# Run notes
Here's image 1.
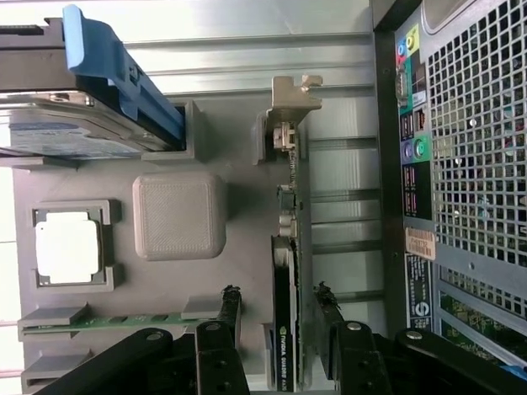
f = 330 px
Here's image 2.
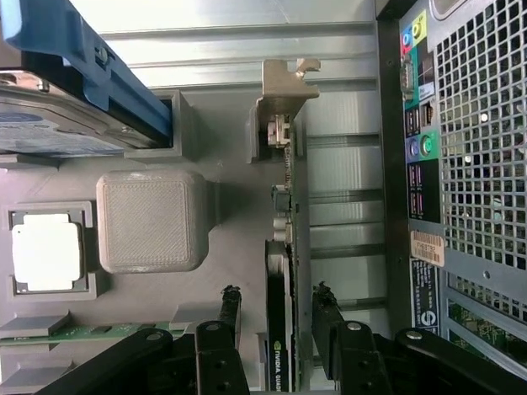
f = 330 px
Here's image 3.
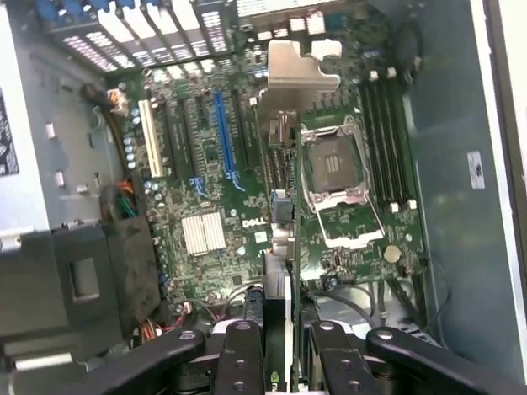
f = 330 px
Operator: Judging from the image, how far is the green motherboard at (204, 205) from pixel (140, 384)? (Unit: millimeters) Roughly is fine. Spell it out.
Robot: Three hundred three millimetres
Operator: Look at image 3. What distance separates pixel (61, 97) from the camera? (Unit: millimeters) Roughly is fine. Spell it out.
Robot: Two hundred eighty-three millimetres
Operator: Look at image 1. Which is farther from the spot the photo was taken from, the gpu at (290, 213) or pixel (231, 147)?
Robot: Pixel (231, 147)
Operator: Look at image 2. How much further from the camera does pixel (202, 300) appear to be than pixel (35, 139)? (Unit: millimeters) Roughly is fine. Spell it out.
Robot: Seventy-seven millimetres
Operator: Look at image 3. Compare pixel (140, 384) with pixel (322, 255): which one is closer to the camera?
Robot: Pixel (140, 384)
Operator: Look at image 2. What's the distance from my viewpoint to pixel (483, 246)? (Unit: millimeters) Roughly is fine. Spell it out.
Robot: One hundred fifty-three millimetres
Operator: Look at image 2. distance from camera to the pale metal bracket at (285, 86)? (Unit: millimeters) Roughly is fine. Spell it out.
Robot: One hundred ten millimetres
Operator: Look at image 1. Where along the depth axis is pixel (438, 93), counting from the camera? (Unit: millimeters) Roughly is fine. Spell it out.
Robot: One hundred eighty-nine millimetres
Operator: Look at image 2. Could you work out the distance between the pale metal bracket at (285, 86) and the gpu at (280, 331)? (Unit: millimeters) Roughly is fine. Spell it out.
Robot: One hundred eleven millimetres
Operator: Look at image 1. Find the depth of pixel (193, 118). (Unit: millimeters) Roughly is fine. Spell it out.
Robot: Two hundred six millimetres
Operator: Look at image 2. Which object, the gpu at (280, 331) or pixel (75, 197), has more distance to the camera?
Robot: Pixel (75, 197)
